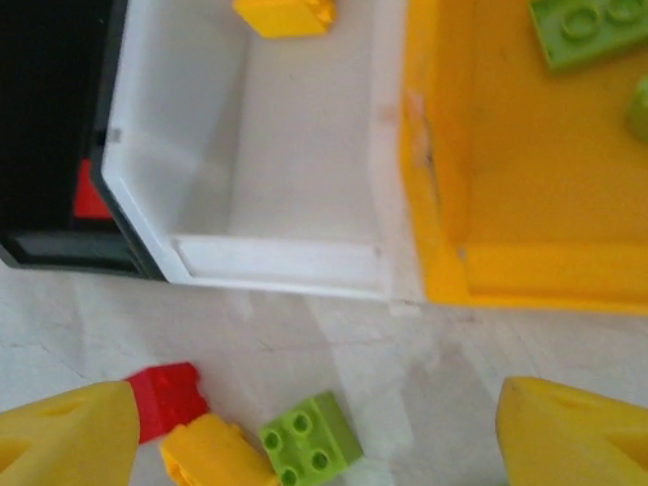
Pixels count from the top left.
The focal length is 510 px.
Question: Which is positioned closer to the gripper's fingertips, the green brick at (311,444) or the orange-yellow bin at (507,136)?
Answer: the green brick

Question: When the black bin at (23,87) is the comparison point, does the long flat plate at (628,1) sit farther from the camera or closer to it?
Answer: closer

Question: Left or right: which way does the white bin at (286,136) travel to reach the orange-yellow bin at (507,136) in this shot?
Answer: right

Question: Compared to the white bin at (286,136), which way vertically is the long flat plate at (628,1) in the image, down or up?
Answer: up

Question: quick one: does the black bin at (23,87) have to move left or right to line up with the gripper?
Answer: right

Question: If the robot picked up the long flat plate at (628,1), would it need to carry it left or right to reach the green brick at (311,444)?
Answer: left

